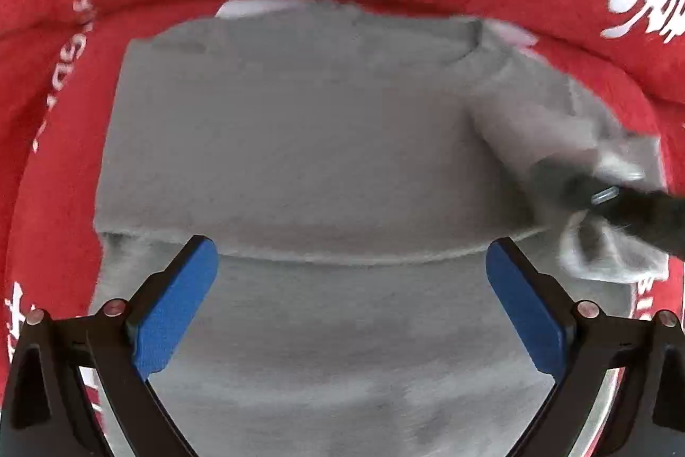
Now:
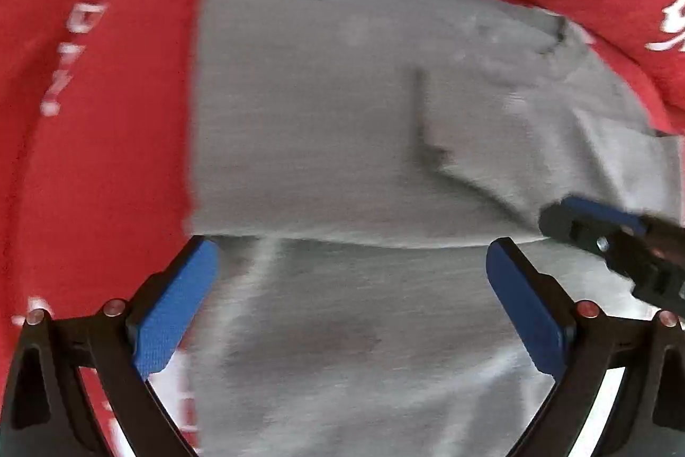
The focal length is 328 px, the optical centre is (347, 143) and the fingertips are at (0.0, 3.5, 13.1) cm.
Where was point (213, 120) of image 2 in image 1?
[132, 162]
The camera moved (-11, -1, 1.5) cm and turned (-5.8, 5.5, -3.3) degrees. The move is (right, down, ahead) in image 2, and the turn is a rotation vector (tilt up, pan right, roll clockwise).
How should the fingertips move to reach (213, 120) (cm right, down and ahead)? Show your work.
Match in image 1: (132, 162)
Lens distortion: too large to triangulate
Estimated depth ≈ 16.4 cm
Right of the camera ≈ -7.2 cm
Down from the camera ≈ -1.2 cm
From the fingertips = (right, down, depth) − fingertips = (-7.2, -1.2, 16.4) − (0.0, 3.5, 13.1) = (-7.2, -4.7, 3.3) cm
Would closing now pinch that exact spot? no
